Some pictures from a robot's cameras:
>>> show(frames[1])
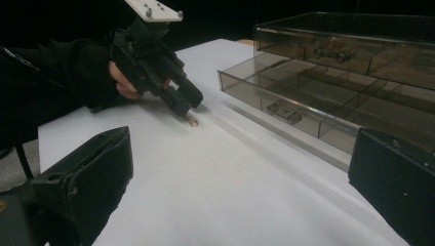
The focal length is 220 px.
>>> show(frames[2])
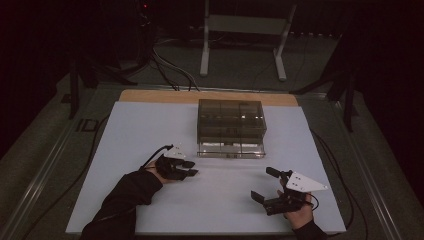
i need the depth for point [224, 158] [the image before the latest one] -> 23.8 centimeters.
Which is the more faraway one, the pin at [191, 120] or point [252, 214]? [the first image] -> The pin at [191, 120].
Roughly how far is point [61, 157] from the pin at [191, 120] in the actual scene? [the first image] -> 16.2 centimeters.
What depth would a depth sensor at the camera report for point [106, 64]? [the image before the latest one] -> 31.2 centimeters.
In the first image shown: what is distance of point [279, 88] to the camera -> 29.9 centimeters.
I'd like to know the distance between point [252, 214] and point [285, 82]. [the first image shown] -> 17.9 centimeters.
